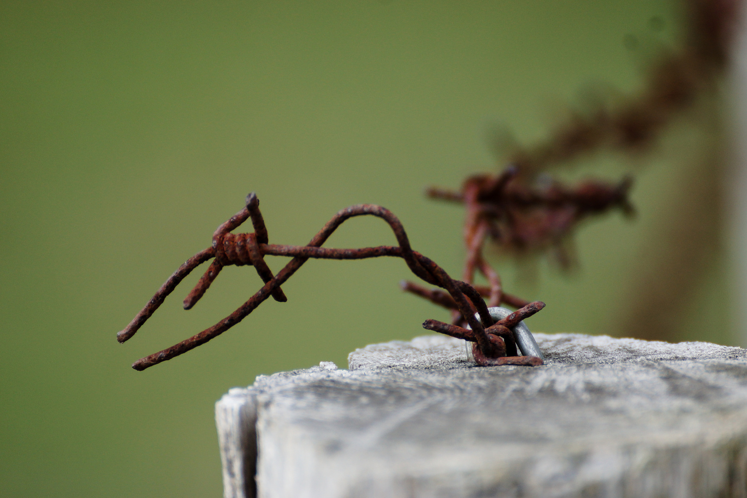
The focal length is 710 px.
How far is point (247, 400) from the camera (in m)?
0.152
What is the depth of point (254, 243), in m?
0.174
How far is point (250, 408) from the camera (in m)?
0.151
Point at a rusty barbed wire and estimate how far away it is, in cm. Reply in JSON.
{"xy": [260, 246], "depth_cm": 17.5}
